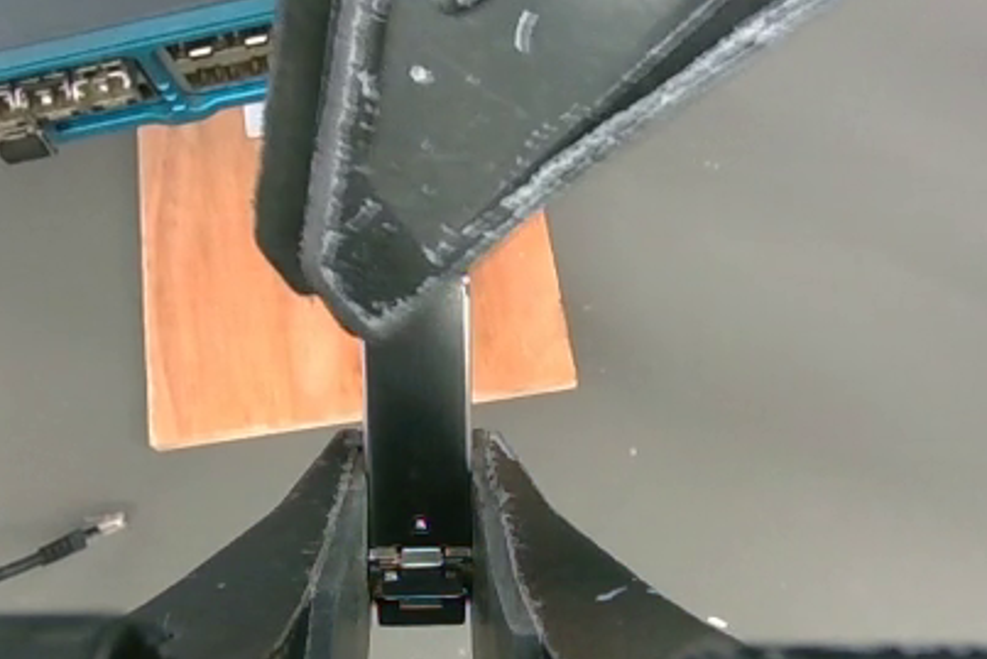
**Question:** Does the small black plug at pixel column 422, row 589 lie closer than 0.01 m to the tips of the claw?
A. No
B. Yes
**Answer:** A.

